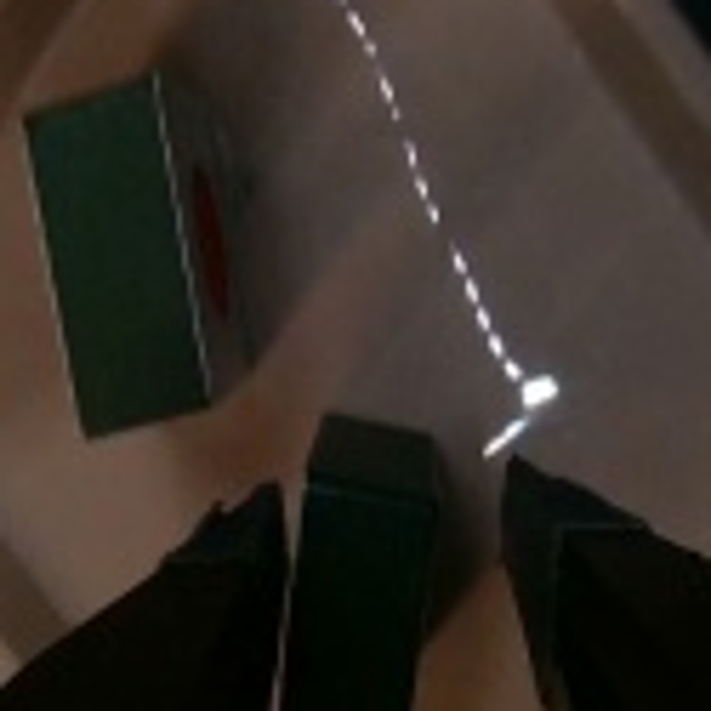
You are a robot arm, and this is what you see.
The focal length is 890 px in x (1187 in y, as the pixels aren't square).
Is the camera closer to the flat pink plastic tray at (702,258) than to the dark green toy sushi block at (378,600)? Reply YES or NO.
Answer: NO.
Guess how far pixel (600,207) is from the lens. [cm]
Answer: Approximately 16.3 centimeters.
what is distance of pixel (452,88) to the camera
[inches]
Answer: Approximately 6.4 inches.
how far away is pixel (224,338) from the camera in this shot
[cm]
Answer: Approximately 14.5 centimeters.
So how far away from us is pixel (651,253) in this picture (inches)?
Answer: Approximately 6.4 inches.
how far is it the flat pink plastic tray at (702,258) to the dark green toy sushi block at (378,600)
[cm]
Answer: Approximately 8.0 centimeters.
